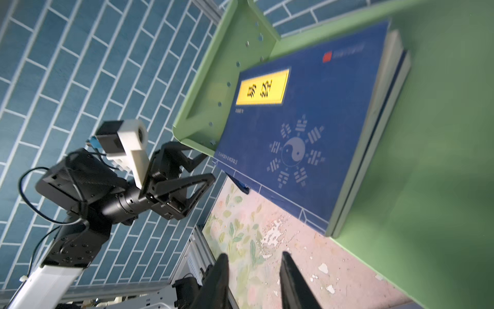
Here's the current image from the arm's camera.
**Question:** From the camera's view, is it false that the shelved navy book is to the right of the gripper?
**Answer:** no

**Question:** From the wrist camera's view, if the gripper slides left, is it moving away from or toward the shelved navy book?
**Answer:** away from

